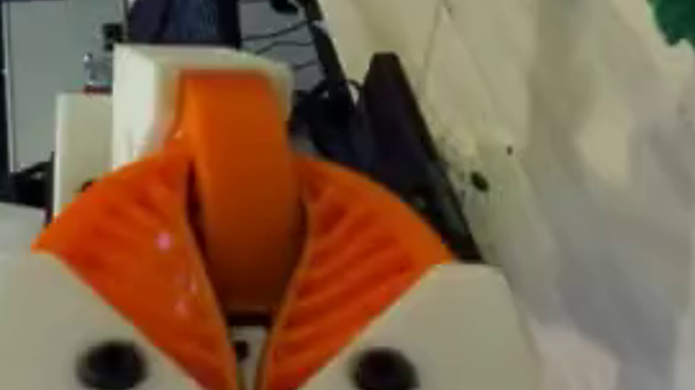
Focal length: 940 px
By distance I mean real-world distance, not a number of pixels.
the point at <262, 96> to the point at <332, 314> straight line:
50 mm
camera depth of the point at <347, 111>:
567 mm
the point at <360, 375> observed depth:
140 mm
